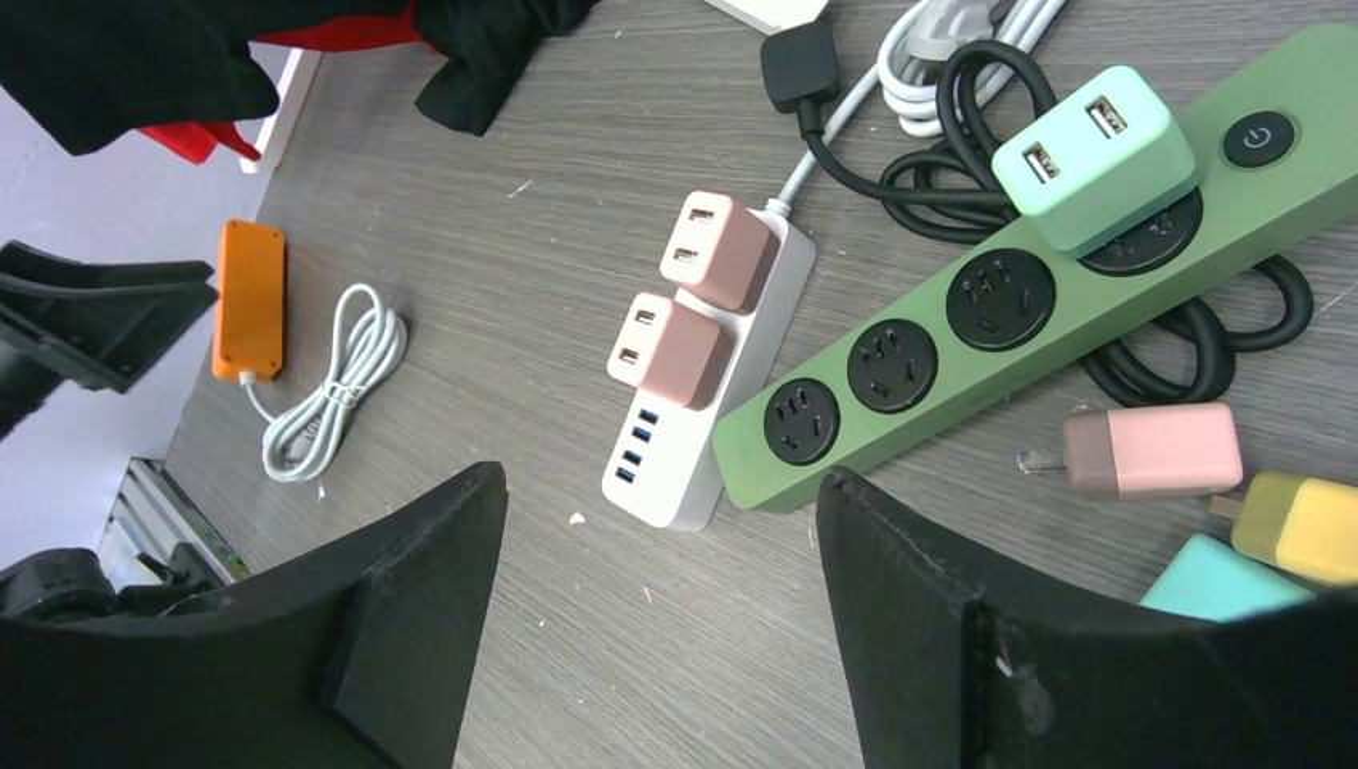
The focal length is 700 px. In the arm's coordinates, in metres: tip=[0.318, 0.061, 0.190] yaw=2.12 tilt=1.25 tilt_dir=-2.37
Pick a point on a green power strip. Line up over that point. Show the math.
Green power strip: pixel (1275, 116)
Spot straight below the gripper: (893, 543)
Gap right in the image ~ 0.138 m
Gap up in the image ~ 0.103 m
Image right, in the arm's axes = (cos(yaw), sin(yaw)) = (cos(2.12), sin(2.12)) = (-0.522, 0.853)
Image up, in the arm's axes = (-sin(yaw), cos(yaw)) = (-0.853, -0.522)
Move = gap right * image right + gap up * image up = 0.138 * (-0.522, 0.853) + 0.103 * (-0.853, -0.522) = (-0.160, 0.064) m
Target = tip + move = (0.318, 0.061) + (-0.160, 0.064) = (0.158, 0.125) m
Length of the move = sqrt((-0.160)**2 + 0.064**2) = 0.172 m
Lined up before moving (within 0.02 m)? 0.172 >= 0.02, so no
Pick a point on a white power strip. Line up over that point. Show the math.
White power strip: pixel (662, 476)
Spot straight below the gripper: (893, 543)
Gap right in the image ~ -0.098 m
Gap up in the image ~ 0.034 m
Image right, in the arm's axes = (cos(yaw), sin(yaw)) = (cos(2.12), sin(2.12)) = (-0.522, 0.853)
Image up, in the arm's axes = (-sin(yaw), cos(yaw)) = (-0.853, -0.522)
Move = gap right * image right + gap up * image up = -0.098 * (-0.522, 0.853) + 0.034 * (-0.853, -0.522) = (0.022, -0.101) m
Target = tip + move = (0.318, 0.061) + (0.022, -0.101) = (0.340, -0.040) m
Length of the move = sqrt(0.022**2 + (-0.101)**2) = 0.103 m
Lined up before moving (within 0.02 m)? 0.103 >= 0.02, so no
